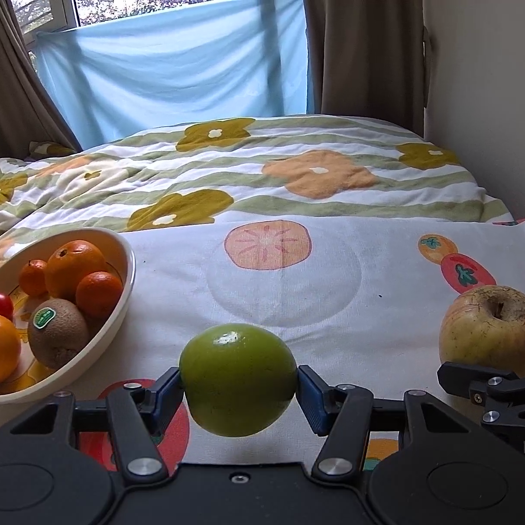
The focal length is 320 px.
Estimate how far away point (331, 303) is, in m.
0.239
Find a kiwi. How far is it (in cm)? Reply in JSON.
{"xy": [59, 332], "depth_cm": 19.4}
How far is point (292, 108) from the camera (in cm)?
132.7
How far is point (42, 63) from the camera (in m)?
1.038
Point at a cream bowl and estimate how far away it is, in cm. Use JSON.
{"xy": [116, 316], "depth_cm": 20.7}
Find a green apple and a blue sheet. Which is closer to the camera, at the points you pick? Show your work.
Green apple: pixel (237, 379), depth ~ 12.5 cm
Blue sheet: pixel (176, 65), depth ~ 116.5 cm
Compare the depths: 12.5 < 116.5
Closer to the camera: green apple
